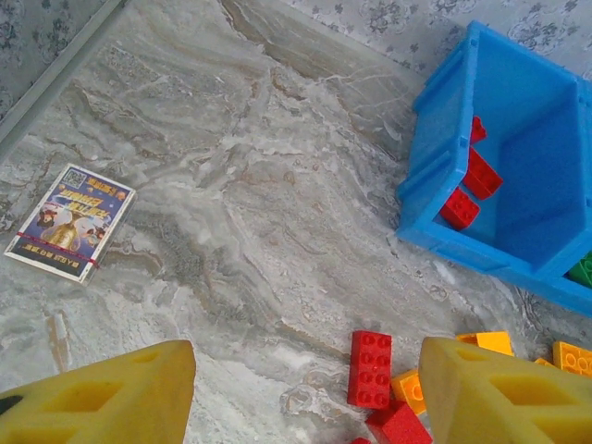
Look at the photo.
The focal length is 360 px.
<question>Suppose a pointer is wrongly resting on the small printed card at [62, 238] instead of the red lego at [368, 390]. To fix it, should it slide left or right in the picture? Format: JSON</question>
<answer>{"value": "right"}</answer>
<question>Which appears later when sweeping across the photo from left to right, the red two-by-four brick at [459, 212] or the red lego at [368, 390]? Format: JSON</question>
<answer>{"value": "the red two-by-four brick"}</answer>
<question>Going from the top of the image toward the bottom, which do you get to later: the orange brick at [405, 386] or the small printed card at [62, 238]? Format: JSON</question>
<answer>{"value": "the orange brick"}</answer>
<question>To get the red two-by-four brick at [459, 212] closer to the gripper, should someone slide it left or right in the camera image? Format: JSON</question>
<answer>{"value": "left"}</answer>
<question>If you faced the camera, which of your ears, left or right, would be farther from the orange brick at [405, 386]? Format: JSON</question>
<answer>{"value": "right"}</answer>
<question>If your eyes travel up the frame, which of the orange brick at [405, 386] or the red two-by-four brick at [459, 212] is the final one they meet? Format: JSON</question>
<answer>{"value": "the red two-by-four brick"}</answer>
